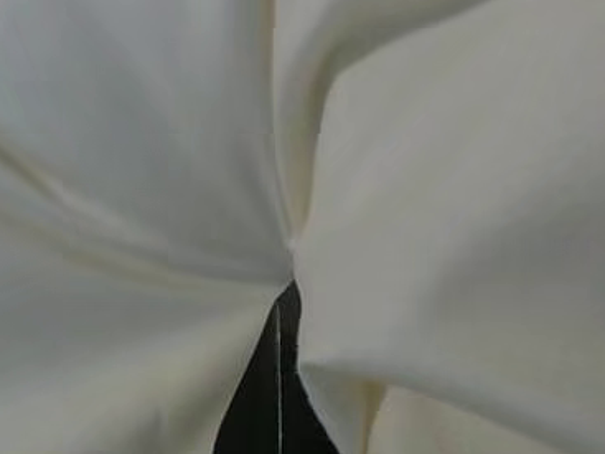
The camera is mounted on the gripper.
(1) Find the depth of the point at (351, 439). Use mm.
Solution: 75 millimeters
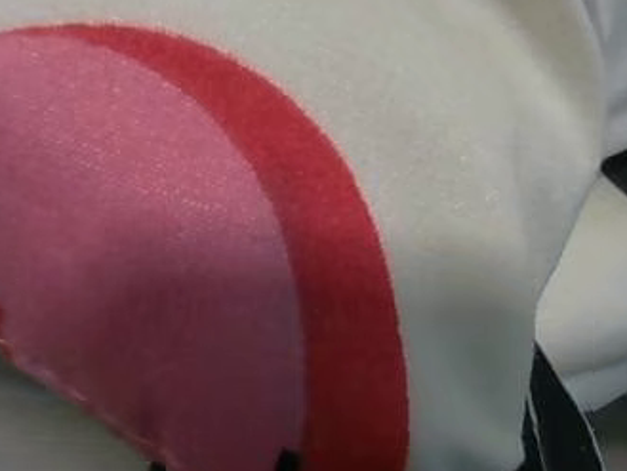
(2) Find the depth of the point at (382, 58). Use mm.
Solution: 64 millimeters
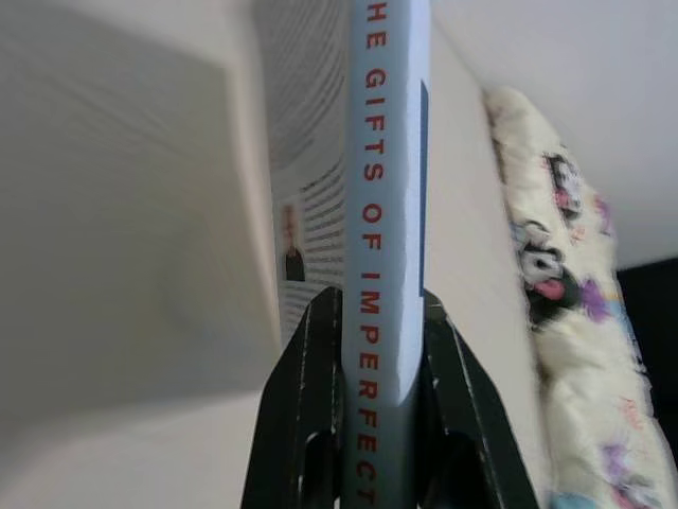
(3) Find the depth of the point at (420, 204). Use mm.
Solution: 71 millimeters
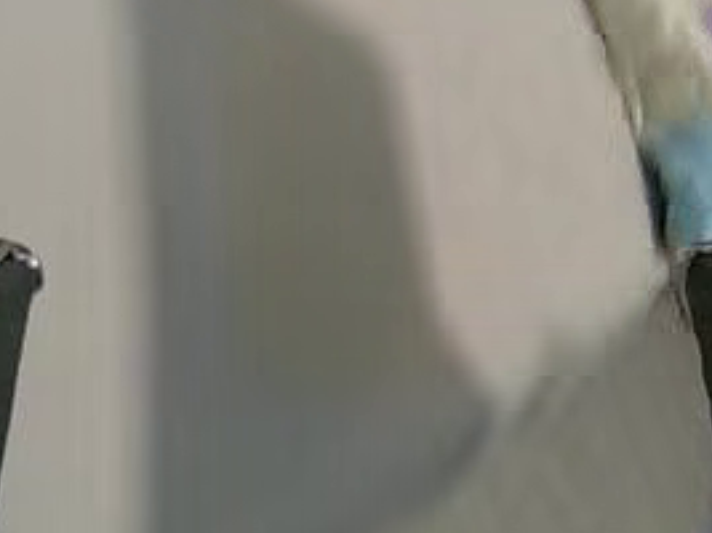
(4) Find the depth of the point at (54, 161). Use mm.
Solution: 233 millimeters
